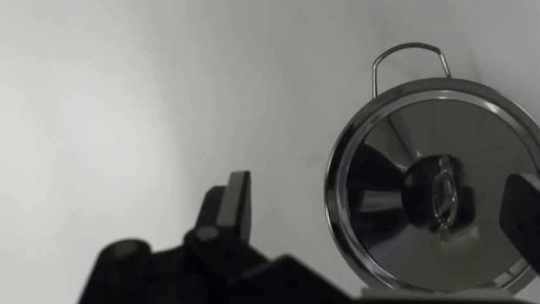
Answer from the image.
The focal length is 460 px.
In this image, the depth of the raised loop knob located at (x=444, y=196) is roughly 22 cm.
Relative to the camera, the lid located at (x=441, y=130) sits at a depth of 22 cm.
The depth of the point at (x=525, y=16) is 26 cm.
